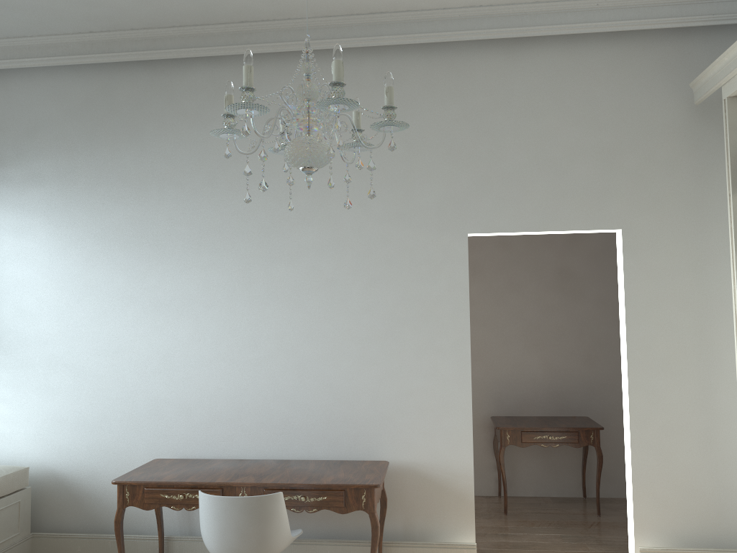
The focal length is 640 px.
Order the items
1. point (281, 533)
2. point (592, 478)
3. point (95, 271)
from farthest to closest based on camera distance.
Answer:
point (592, 478), point (95, 271), point (281, 533)

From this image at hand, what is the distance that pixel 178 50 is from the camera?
402 centimetres

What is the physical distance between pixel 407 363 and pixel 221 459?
1.30 m

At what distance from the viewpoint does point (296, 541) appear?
3.78 meters

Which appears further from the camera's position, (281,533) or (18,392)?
(18,392)

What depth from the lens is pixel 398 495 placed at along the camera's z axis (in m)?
3.82

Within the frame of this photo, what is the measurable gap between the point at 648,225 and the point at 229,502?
2.78 metres

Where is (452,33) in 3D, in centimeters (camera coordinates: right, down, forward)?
(50, -146, 384)

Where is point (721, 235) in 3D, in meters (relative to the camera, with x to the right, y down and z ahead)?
(2.05, -0.24, 3.71)

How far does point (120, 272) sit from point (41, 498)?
1.52m

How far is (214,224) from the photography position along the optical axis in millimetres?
4055

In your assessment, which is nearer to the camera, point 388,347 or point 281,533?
point 281,533

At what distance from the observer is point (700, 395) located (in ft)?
12.0

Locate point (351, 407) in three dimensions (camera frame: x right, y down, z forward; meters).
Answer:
(-0.10, 0.80, 3.89)

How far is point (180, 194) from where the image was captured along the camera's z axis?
4.09 metres

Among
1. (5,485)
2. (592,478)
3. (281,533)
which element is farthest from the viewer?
(592,478)

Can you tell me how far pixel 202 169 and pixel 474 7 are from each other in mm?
1946

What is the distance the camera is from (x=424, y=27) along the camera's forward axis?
12.7 feet

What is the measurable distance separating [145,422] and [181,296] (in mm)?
822

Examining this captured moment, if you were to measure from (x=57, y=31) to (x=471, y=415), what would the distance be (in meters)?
3.52

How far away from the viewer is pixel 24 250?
13.7ft

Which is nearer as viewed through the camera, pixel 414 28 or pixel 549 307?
pixel 414 28

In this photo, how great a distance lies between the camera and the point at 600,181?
3.81m
